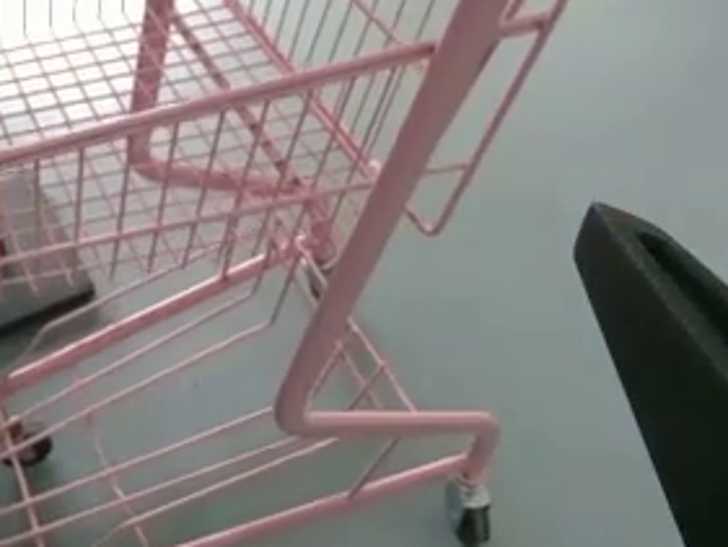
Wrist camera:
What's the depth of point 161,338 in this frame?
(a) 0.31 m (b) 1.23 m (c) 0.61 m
b

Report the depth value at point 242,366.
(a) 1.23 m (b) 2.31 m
a

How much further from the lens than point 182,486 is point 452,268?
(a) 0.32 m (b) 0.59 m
a

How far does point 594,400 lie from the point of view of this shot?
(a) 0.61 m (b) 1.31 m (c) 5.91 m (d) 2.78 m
b

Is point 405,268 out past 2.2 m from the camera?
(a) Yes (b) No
b

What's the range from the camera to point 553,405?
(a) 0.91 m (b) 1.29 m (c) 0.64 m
b

